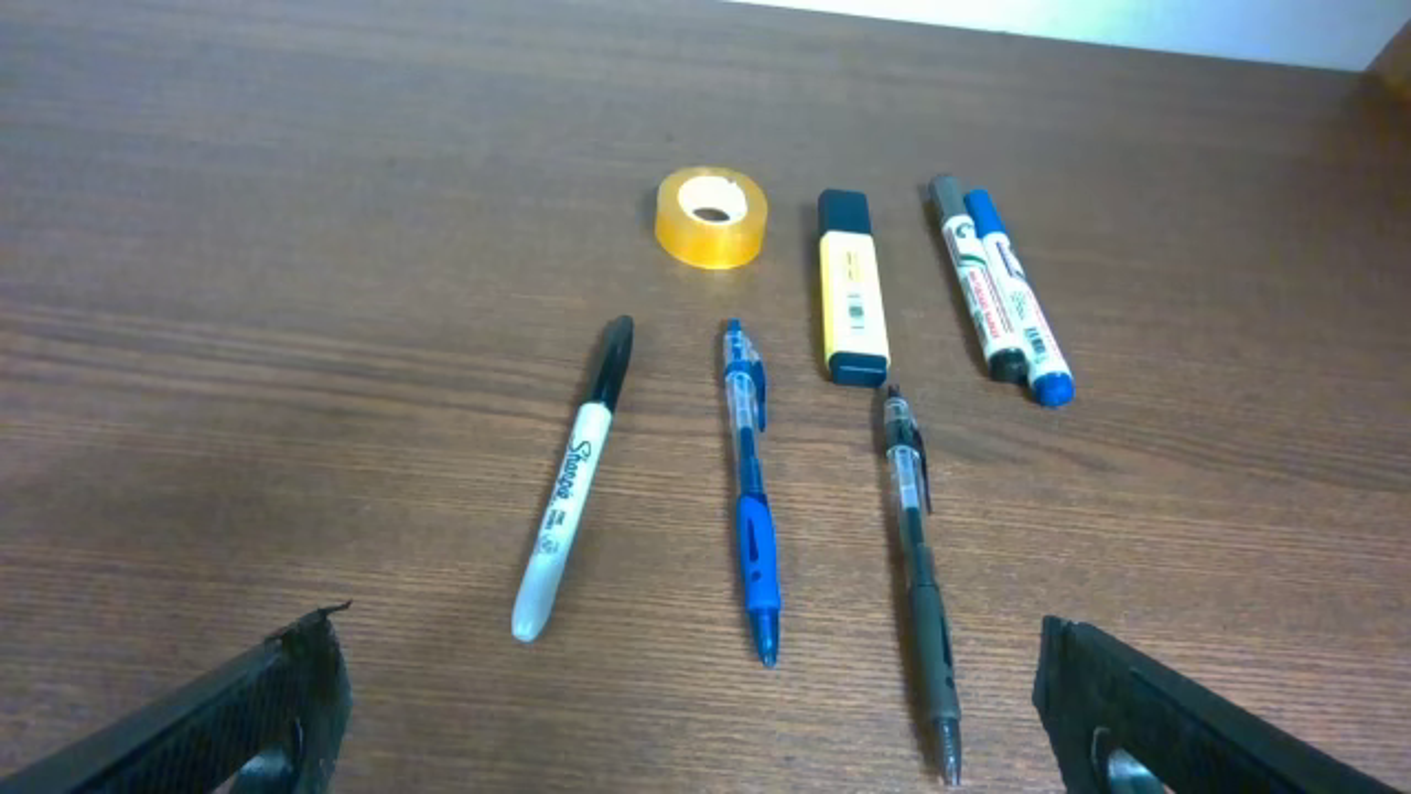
[request] I'd like to know the width of the tape roll located at (713, 208).
[reply] ~5.1 cm
[request] I'm trying to tell which is farther from the camera, the black cap located at (614, 353) or the tape roll located at (713, 208).
[reply] The tape roll
[request] What distance is the white marker located at (596, 415) from the camera at?
[reply] ~25.9 cm
[request] How wide is the yellow highlighter located at (854, 323), for grasping purposes?
[reply] ~2.4 cm
[request] Between the white marker located at (596, 415) and the yellow highlighter located at (854, 323), what's the distance?
[reply] ~11.6 cm
[request] Report the depth value at the yellow highlighter located at (854, 323).
[reply] ~29.9 cm
